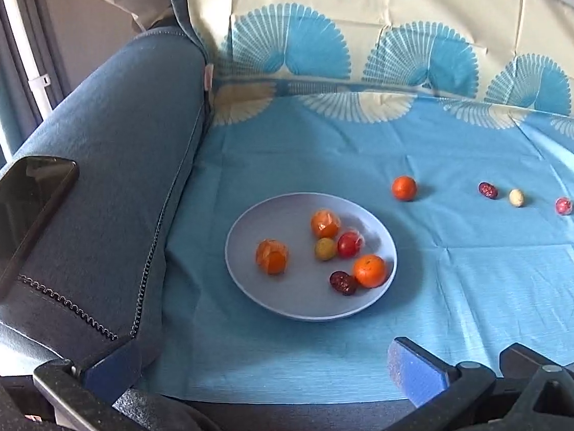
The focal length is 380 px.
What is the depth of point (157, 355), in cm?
36.3
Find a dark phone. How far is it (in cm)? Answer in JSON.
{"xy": [10, 229], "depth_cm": 26.5}
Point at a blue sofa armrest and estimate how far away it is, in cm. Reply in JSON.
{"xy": [115, 162], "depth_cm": 38.1}
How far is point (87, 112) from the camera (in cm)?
41.3
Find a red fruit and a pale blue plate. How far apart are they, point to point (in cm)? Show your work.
Red fruit: at (564, 206), depth ~ 48.7 cm
Pale blue plate: at (278, 295), depth ~ 41.0 cm
Difference across the image ~ 49.7 cm
Depth difference = 48.7 - 41.0 = 7.7 cm
Straight-line distance = sqrt(difference across the image**2 + depth difference**2) = sqrt(49.7**2 + 7.7**2) = 50.3 cm
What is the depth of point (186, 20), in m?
0.663
